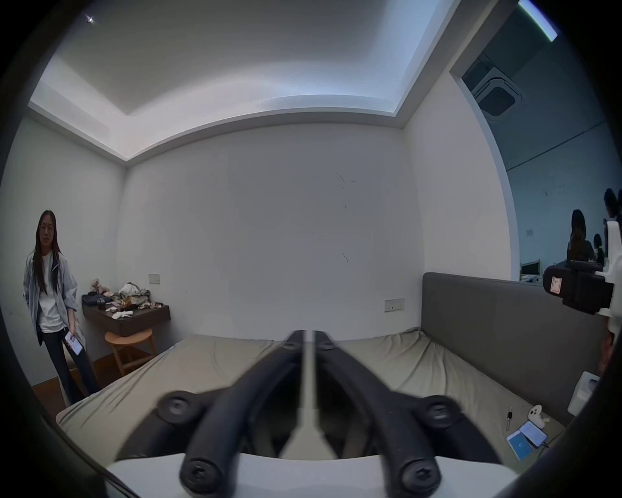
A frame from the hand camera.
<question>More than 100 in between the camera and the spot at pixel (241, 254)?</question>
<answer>Nope</answer>
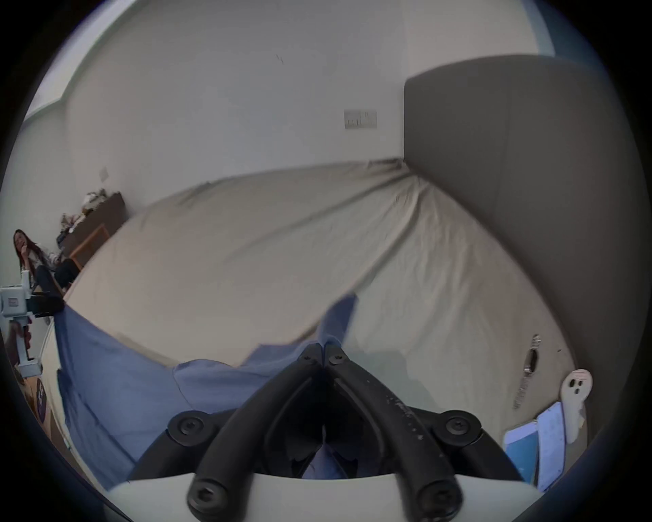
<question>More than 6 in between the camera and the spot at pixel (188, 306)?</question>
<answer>Yep</answer>
